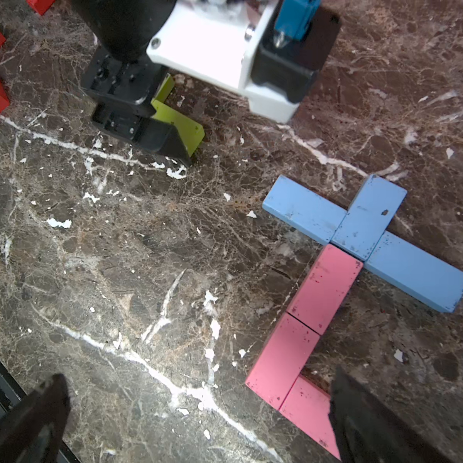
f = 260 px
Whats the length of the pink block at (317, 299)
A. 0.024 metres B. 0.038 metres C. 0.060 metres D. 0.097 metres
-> C. 0.060 metres
